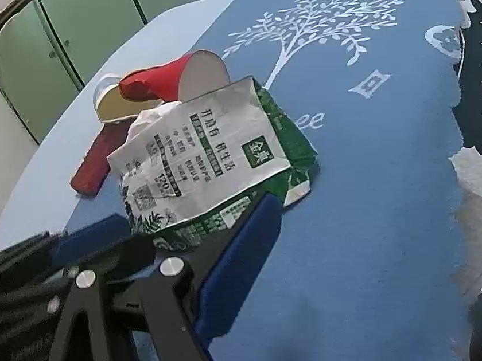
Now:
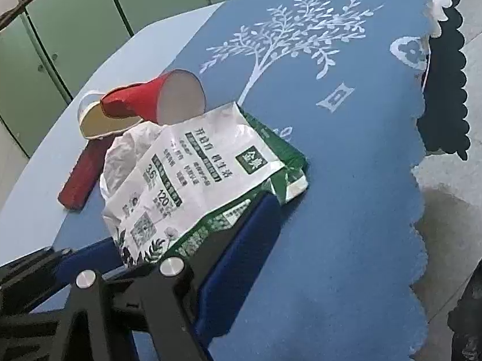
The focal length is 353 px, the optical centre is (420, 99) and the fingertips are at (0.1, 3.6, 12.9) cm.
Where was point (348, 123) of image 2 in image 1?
[382, 110]
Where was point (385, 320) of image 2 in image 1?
[429, 312]
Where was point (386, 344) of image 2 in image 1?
[428, 336]
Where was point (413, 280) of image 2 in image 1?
[454, 270]
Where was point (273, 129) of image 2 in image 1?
[297, 117]
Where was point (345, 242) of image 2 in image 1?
[387, 231]
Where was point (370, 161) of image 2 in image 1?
[411, 149]
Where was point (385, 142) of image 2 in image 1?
[423, 130]
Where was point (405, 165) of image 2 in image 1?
[444, 154]
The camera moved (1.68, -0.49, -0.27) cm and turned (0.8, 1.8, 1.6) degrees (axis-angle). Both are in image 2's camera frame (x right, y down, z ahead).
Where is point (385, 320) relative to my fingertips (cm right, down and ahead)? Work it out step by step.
Match in image 1: (429, 312)
Lens distortion: too large to triangulate
Estimated depth ≈ 13.3 cm
Right of the camera ≈ -1.5 cm
Down from the camera ≈ 9.8 cm
Offset = (right, down, depth) − fingertips = (-1.5, 9.8, 13.3) − (0.1, 3.6, 12.9) = (-1.6, 6.2, 0.4) cm
Between the fingers? no
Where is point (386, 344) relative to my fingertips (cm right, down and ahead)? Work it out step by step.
Match in image 1: (428, 336)
Lens distortion: too large to triangulate
Estimated depth ≈ 12.5 cm
Right of the camera ≈ -1.5 cm
Down from the camera ≈ 10.6 cm
Offset = (right, down, depth) − fingertips = (-1.5, 10.6, 12.5) − (0.1, 3.6, 12.9) = (-1.6, 7.0, -0.4) cm
Between the fingers? no
